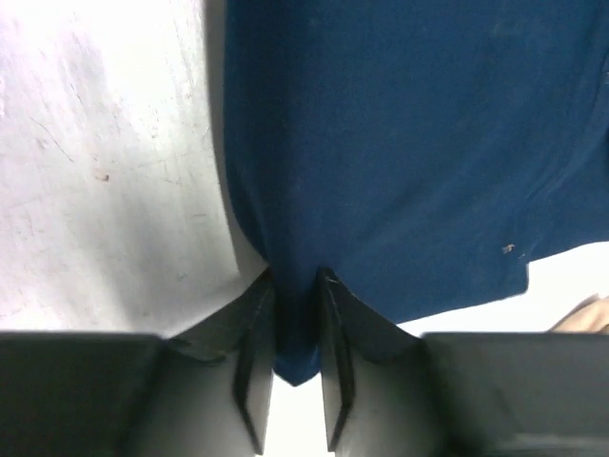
<question>Camera-to-point at 35,111 range?</question>
<answer>93 millimetres.</answer>
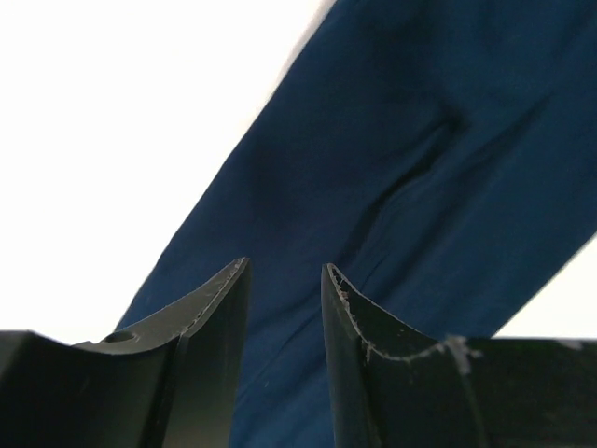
<question>Camera-to-point at 19,231 range?</question>
<answer>227 millimetres.</answer>
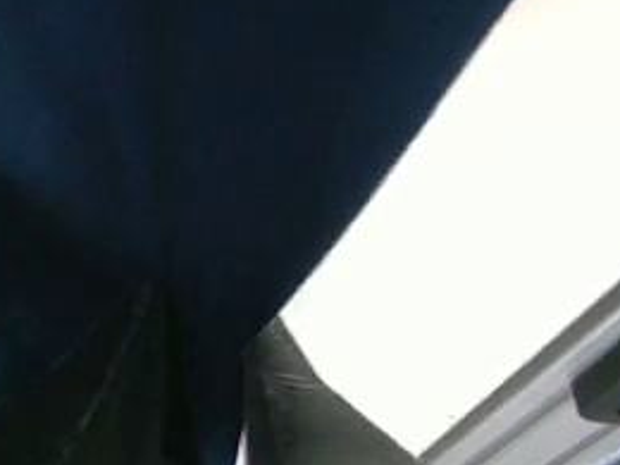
<question>Camera-to-point at 492,382 range?</question>
<answer>283 millimetres.</answer>
